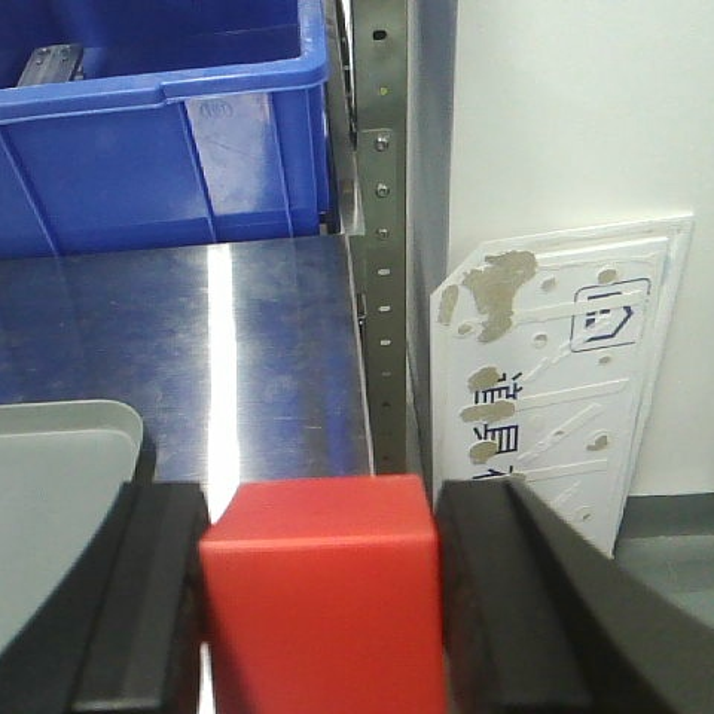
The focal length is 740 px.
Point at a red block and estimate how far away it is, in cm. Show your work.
Location: (323, 571)
Opposite edges: (209, 602), (439, 593)
Size in the image = sqrt((439 - 209)**2 + (602 - 593)**2) = 230 px
Physical size ~ 3.1 cm
Distance = focal length * physical size / size in the image = 740 * 3.1 / 230 = 10.0 cm
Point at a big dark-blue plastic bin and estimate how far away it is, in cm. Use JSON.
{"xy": [188, 140], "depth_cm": 53.7}
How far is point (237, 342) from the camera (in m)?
0.487
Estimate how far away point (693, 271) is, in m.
0.889
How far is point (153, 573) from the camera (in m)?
0.090
